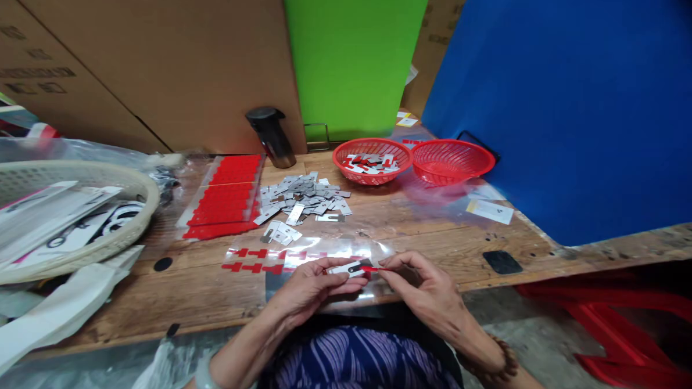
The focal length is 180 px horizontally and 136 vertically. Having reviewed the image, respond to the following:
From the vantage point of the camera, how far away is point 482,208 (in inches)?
16.48

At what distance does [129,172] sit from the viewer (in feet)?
1.29

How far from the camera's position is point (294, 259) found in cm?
32.7

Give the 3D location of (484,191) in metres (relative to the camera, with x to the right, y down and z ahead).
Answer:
(0.322, -0.009, 0.456)

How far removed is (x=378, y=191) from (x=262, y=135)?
1.074 feet

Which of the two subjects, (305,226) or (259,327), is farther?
(305,226)

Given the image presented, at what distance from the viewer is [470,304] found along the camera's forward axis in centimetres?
87.3

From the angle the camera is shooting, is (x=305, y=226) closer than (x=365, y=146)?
Yes

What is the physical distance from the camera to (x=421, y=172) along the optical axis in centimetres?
48.6

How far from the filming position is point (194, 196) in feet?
1.43

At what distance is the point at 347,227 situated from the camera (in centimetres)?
38.0

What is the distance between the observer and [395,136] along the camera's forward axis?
2.062 ft

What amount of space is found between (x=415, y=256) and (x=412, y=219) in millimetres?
188

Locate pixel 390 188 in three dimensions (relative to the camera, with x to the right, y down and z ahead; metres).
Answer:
(0.110, -0.020, 0.467)

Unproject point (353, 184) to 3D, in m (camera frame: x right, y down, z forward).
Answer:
(0.018, -0.033, 0.472)

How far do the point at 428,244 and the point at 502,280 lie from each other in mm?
124

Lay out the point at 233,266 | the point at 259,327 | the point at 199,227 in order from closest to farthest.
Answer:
the point at 259,327 < the point at 233,266 < the point at 199,227

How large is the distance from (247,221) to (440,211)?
0.42m

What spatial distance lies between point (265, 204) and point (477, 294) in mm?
1144

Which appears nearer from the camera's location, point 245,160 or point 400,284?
point 400,284

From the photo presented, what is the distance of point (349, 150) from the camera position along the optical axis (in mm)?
507

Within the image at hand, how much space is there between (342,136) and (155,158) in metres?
0.58

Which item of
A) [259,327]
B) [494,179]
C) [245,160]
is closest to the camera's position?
[259,327]
